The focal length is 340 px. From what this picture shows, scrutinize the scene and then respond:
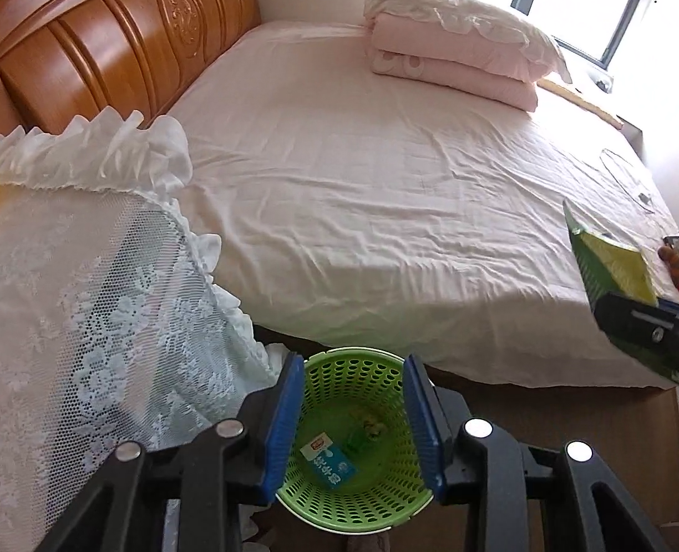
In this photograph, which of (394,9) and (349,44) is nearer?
(394,9)

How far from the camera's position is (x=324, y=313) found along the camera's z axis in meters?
0.58

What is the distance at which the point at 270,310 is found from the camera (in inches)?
22.99

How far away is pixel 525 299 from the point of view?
1.893 ft

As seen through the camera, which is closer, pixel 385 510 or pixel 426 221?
pixel 385 510

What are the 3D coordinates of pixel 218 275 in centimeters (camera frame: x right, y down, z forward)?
(-21.4, -0.2, 58.0)

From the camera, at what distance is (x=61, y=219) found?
220 mm

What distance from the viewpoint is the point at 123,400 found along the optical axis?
0.616ft

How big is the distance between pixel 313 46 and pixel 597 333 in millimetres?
1353

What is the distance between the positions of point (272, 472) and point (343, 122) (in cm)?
89.9

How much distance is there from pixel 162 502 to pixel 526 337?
2.272 feet

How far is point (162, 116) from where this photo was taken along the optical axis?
27.2cm

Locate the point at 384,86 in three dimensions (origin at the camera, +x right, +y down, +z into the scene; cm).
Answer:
(14.3, -62.3, 99.1)

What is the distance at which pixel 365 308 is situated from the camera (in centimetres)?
58.2

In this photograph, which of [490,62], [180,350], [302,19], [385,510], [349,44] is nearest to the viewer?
[180,350]

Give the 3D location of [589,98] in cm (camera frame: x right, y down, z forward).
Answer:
(132.3, -96.7, 127.4)

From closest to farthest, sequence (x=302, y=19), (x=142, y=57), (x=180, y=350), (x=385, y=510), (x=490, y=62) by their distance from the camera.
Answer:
(x=180, y=350) < (x=385, y=510) < (x=142, y=57) < (x=490, y=62) < (x=302, y=19)

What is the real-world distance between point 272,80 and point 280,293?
2.476 feet

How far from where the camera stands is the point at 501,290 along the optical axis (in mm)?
579

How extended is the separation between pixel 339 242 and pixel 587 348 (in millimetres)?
610

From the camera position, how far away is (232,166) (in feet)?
2.33

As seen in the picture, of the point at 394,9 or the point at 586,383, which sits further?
the point at 394,9

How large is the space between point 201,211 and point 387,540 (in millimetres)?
953
